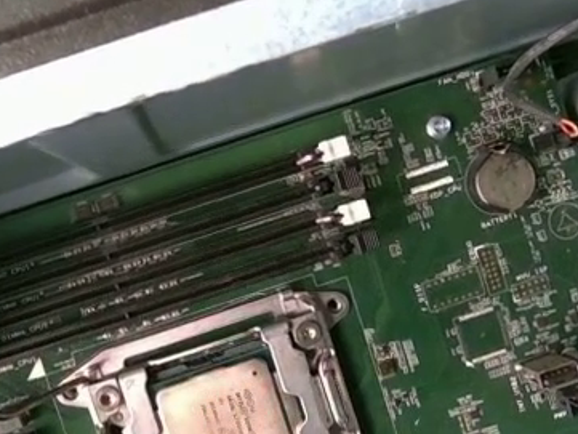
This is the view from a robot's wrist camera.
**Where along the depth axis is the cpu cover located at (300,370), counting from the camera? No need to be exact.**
209 millimetres or so.

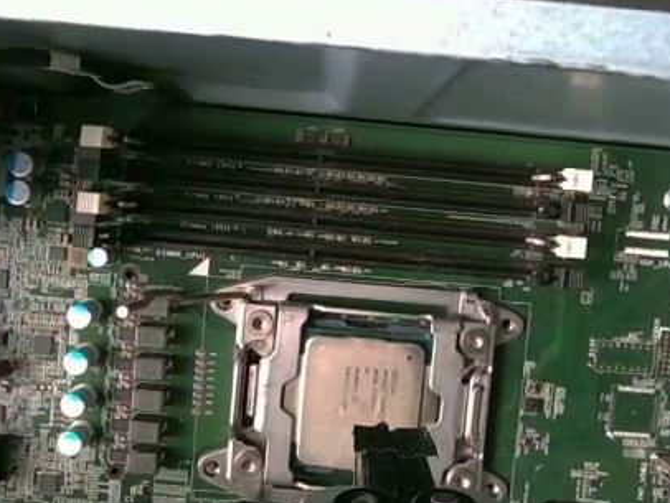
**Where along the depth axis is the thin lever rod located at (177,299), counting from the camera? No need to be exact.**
217 millimetres or so.

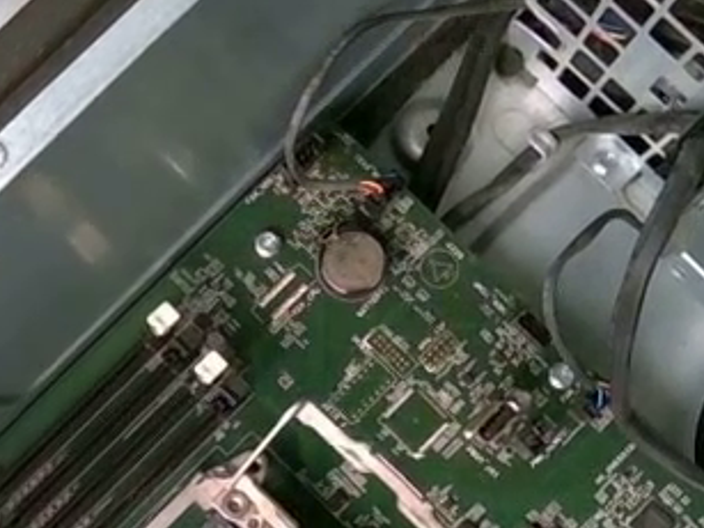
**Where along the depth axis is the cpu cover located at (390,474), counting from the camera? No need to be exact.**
278 millimetres or so.

